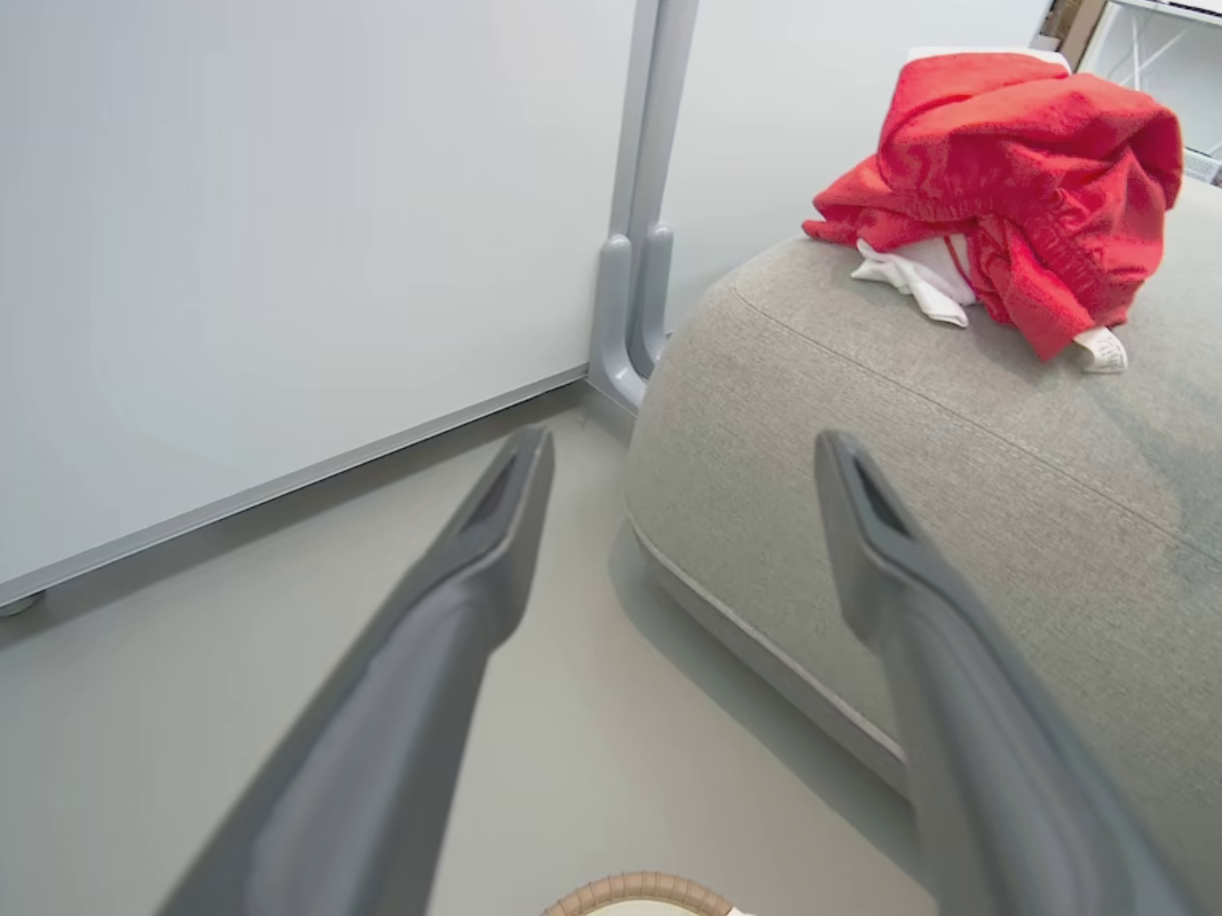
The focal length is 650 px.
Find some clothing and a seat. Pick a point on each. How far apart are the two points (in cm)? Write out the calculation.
Clothing: at (1011, 181), depth ~ 34.7 cm
Seat: at (1145, 597), depth ~ 30.5 cm
Gap across the image ~ 21.8 cm
Depth gap = 34.7 - 30.5 = 4.2 cm
Distance = sqrt(gap across the image**2 + depth gap**2) = sqrt(21.8**2 + 4.2**2) = 22.2 cm
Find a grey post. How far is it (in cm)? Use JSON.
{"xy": [645, 221], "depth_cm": 73.1}
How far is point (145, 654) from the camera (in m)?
0.488
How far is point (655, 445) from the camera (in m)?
0.488
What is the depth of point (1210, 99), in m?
2.939
